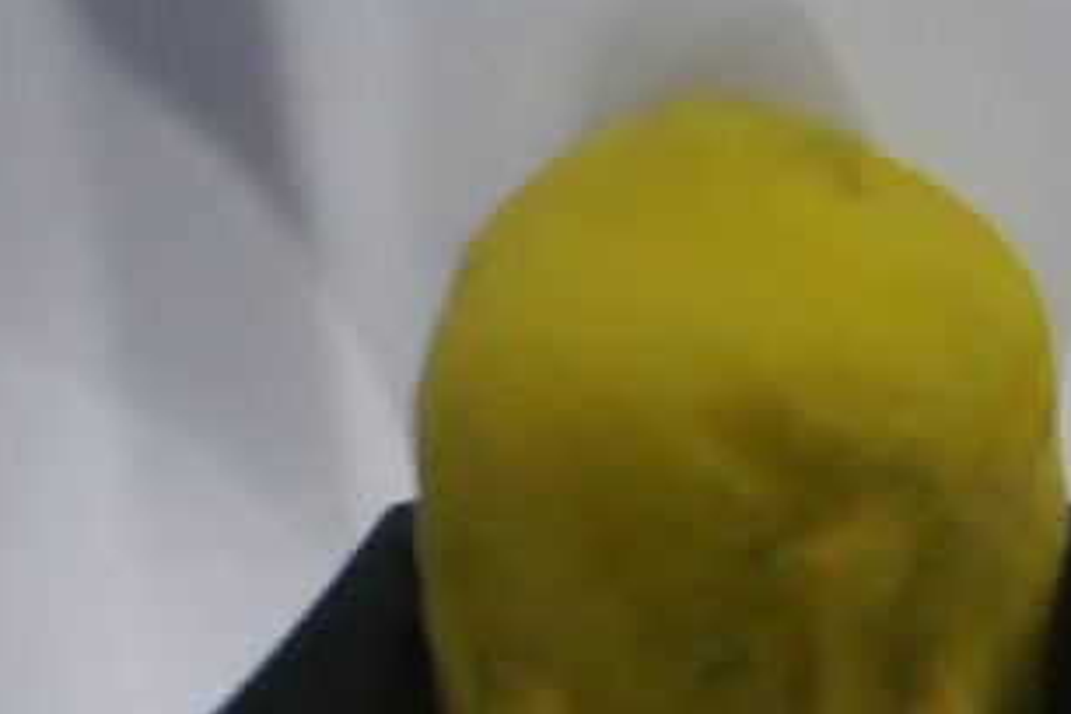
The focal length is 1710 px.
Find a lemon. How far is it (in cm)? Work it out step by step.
Position in the image: (743, 526)
Endpoints: (428, 616), (1048, 616)
Apparent size = 1048 − 428 = 620 px
Physical size ≈ 3.7 cm
Distance from the camera = focal length × physical size / apparent size = 1710 × 3.7 / 620 = 10.2 cm
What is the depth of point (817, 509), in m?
0.10
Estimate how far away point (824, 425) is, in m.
0.10
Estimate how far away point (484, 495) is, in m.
0.10
